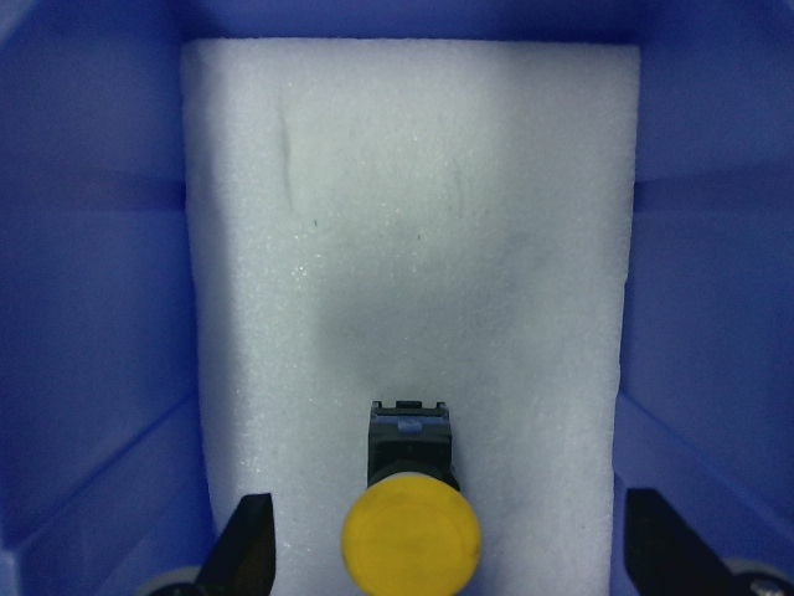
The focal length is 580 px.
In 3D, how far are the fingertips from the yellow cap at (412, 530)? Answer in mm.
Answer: 12 millimetres.
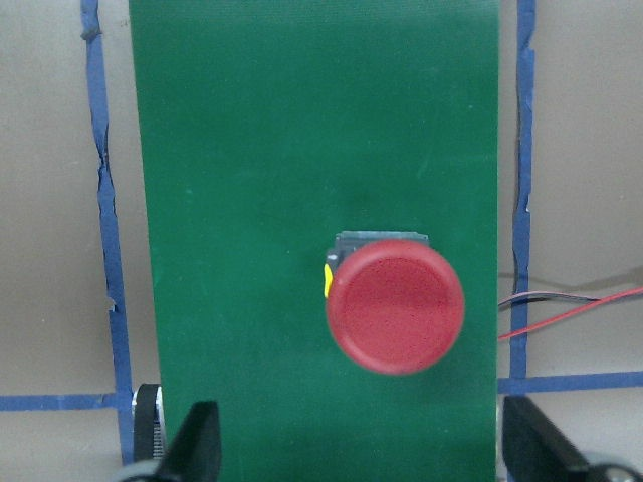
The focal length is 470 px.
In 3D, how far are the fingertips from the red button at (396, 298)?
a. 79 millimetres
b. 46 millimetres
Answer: b
